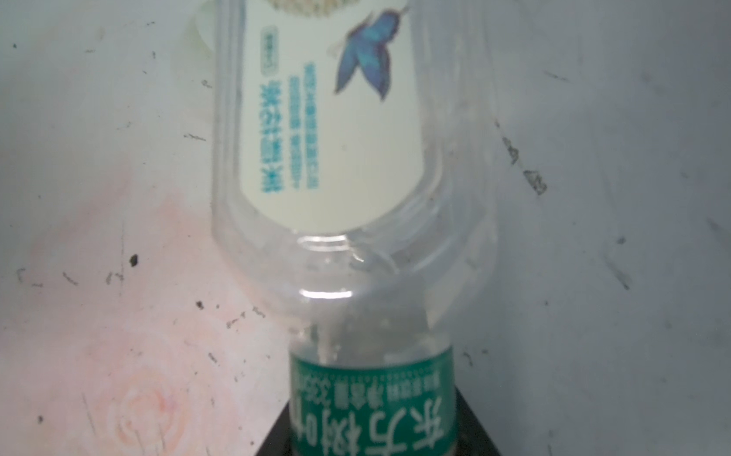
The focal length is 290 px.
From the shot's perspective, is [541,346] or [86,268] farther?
[86,268]

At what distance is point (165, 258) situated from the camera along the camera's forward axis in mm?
127

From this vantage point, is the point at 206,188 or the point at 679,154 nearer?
the point at 679,154

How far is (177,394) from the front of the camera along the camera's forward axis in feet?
0.397

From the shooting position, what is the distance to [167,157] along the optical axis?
0.130 meters

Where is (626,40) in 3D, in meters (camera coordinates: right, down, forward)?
(0.085, -0.057, 0.094)

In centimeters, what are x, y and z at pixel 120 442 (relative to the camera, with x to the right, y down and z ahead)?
(-10.3, 8.4, 12.6)

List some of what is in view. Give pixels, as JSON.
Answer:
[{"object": "white label", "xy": [332, 114]}]

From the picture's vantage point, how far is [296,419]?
0.206ft

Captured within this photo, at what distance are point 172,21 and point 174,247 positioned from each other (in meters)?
0.095

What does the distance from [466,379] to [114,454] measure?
0.148 m

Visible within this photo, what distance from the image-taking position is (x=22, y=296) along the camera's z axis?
14.3cm

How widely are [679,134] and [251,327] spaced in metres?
0.157

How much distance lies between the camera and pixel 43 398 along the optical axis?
137mm

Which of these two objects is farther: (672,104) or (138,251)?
(138,251)

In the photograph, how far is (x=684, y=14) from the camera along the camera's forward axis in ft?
0.297

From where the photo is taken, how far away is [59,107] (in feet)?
0.480

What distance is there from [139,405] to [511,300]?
0.501ft
